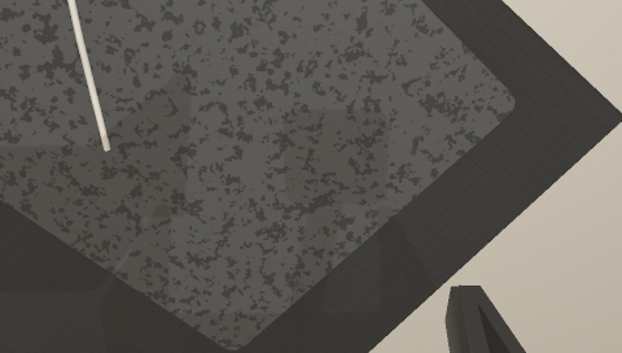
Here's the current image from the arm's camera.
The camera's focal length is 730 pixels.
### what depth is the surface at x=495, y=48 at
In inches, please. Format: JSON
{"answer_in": 16.1}

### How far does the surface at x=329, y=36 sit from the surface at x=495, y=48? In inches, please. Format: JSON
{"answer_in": 3.7}

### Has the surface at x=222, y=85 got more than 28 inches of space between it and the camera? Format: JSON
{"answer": false}

